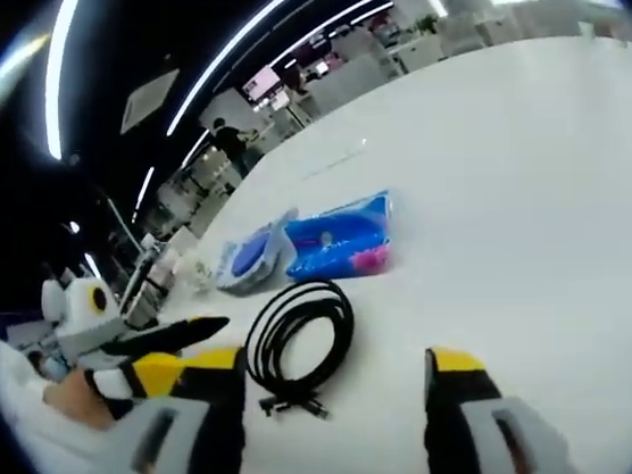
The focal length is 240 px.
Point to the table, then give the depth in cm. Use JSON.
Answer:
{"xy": [529, 174], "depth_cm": 15.1}

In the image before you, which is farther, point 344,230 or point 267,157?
point 267,157

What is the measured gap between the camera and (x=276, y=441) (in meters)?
0.143

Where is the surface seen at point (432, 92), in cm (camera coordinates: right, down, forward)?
(26.3, -34.2, 43.1)

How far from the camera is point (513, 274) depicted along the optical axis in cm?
11.9

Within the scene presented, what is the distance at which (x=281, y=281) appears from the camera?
0.984 feet

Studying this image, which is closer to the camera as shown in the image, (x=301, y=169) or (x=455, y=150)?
(x=455, y=150)

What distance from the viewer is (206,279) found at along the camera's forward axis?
0.453m

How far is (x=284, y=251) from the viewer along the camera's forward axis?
34.7 cm

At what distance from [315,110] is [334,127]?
6.175ft

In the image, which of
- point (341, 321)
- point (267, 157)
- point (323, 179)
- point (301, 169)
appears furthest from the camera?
point (267, 157)

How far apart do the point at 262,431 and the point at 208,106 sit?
6.131 meters

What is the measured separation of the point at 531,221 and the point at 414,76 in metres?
0.771

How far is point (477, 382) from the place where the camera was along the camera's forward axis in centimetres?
6.0

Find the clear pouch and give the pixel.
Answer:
(249,256)

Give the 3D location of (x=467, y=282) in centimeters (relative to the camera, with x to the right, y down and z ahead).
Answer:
(10.7, 3.2, 14.2)

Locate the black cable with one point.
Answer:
(297, 343)

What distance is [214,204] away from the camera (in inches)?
204.09

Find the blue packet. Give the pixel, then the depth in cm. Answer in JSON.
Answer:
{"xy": [340, 239], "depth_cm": 25.9}

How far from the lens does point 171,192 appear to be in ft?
16.468

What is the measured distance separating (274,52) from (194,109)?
89.43 inches
